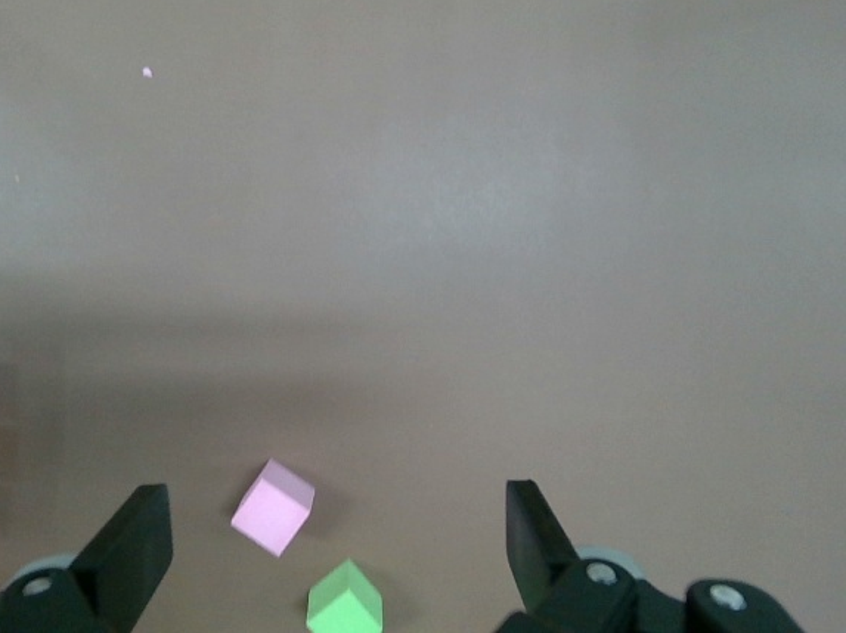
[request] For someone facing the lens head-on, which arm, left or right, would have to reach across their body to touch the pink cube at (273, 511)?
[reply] Left
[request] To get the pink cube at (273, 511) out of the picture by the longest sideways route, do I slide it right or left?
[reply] Right
